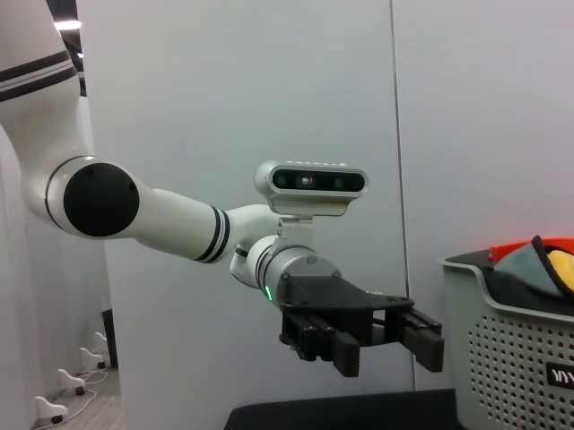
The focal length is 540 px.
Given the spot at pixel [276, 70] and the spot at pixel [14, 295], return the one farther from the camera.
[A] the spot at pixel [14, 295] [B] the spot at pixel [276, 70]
[A]
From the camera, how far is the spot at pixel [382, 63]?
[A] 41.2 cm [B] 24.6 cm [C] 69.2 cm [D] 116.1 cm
[C]
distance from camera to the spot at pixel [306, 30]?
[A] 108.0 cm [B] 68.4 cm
[B]
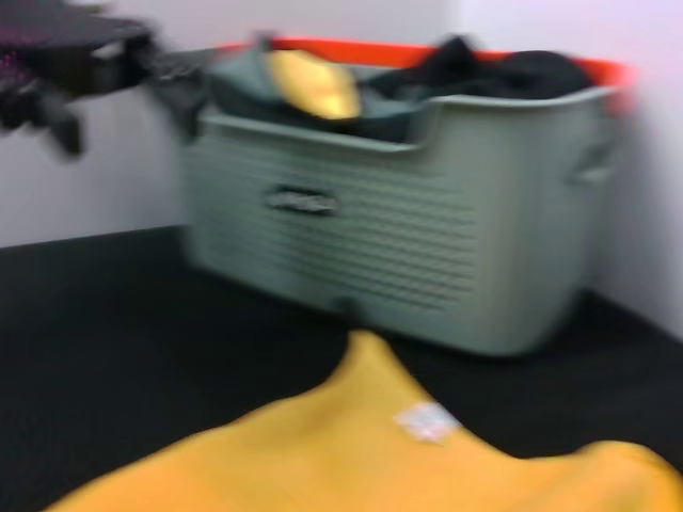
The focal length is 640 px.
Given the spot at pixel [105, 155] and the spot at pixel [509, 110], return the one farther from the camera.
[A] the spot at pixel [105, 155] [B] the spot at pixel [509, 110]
[A]
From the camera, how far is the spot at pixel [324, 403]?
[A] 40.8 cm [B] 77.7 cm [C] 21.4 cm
[A]
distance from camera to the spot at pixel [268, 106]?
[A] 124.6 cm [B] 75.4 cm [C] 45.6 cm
[C]
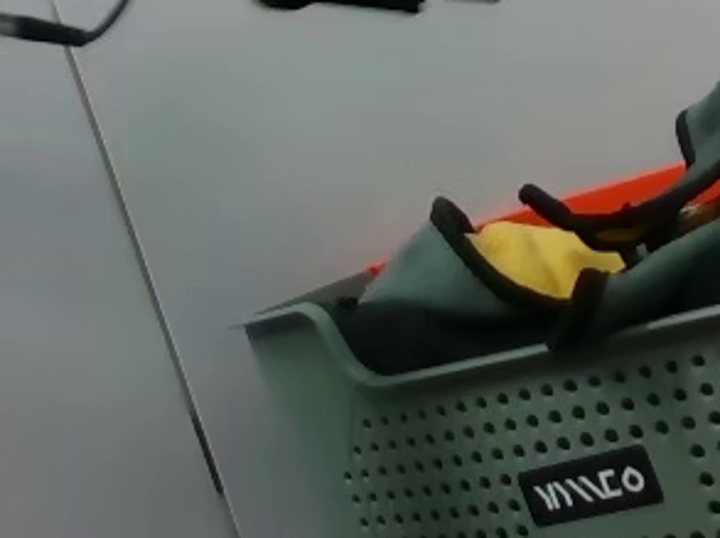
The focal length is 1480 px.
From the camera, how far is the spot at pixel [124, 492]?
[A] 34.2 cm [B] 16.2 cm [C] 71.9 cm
[C]
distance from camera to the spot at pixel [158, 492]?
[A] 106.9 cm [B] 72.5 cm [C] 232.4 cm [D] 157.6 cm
[B]
